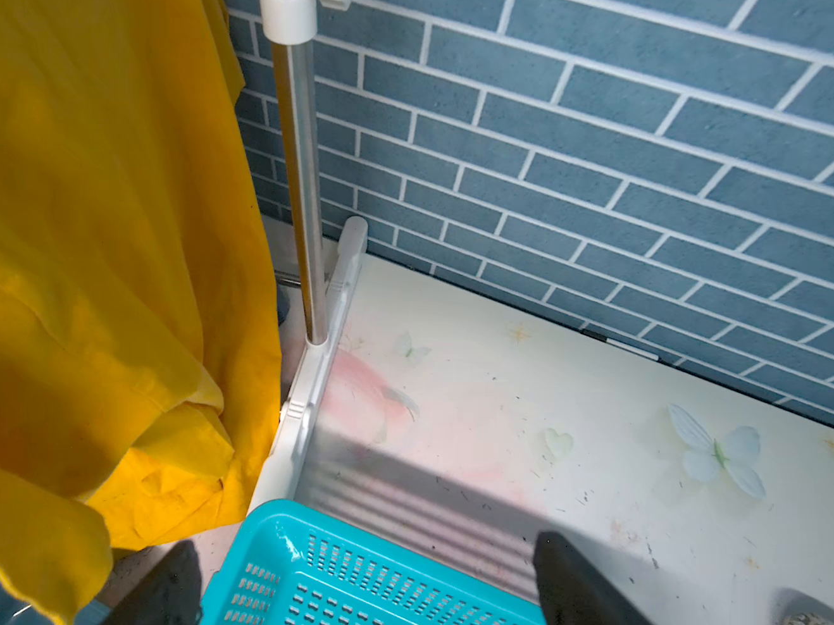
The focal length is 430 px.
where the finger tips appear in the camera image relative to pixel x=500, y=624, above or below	above
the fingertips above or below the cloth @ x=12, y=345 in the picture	below
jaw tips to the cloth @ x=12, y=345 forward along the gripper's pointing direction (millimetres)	69
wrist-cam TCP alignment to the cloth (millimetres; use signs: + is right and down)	(-127, -8)
